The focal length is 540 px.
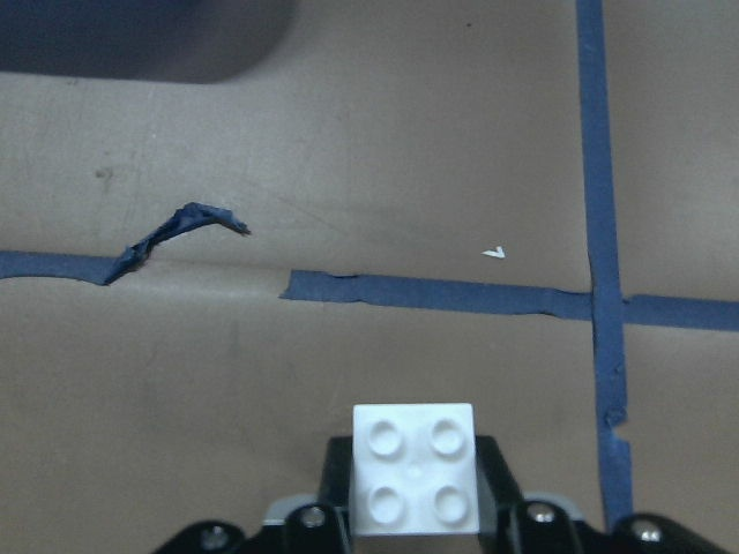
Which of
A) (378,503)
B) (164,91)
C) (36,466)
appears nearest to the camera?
(378,503)

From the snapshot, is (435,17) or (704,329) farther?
(435,17)

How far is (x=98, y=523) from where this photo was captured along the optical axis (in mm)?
158

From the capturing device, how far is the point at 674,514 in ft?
0.530

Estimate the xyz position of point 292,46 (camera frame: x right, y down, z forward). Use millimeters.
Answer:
(-30, -87, 202)

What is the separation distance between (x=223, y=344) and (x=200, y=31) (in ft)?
0.391

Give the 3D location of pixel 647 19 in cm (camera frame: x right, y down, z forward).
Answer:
(10.8, -10.1, 20.9)

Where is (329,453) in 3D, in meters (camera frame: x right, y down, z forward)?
(-0.012, 0.048, 0.146)

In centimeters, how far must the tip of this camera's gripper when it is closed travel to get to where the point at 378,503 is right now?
2.4

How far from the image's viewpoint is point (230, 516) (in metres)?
0.159

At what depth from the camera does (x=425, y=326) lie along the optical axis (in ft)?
0.575

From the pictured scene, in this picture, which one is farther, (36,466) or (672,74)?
(672,74)

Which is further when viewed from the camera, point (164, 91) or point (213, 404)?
point (164, 91)

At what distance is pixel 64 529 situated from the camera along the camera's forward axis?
0.516ft

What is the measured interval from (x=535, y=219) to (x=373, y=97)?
0.240ft

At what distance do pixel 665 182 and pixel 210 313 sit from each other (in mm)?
164

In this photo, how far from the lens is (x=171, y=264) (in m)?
0.179

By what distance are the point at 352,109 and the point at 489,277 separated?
78mm

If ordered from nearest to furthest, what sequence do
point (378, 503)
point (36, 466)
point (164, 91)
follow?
1. point (378, 503)
2. point (36, 466)
3. point (164, 91)

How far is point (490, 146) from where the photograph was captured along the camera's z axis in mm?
193

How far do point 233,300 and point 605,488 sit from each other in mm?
130

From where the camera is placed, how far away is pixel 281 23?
0.204 m

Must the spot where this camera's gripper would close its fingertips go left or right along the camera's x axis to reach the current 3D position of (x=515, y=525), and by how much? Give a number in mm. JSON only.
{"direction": "right", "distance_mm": 18}

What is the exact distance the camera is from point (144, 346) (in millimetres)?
172

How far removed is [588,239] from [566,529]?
0.345ft

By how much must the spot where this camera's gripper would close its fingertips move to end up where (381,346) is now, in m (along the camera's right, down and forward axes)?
(-0.009, -0.035, 0.013)

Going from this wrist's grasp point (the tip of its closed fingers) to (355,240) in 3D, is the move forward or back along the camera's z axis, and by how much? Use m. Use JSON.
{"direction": "forward", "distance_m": 0.022}
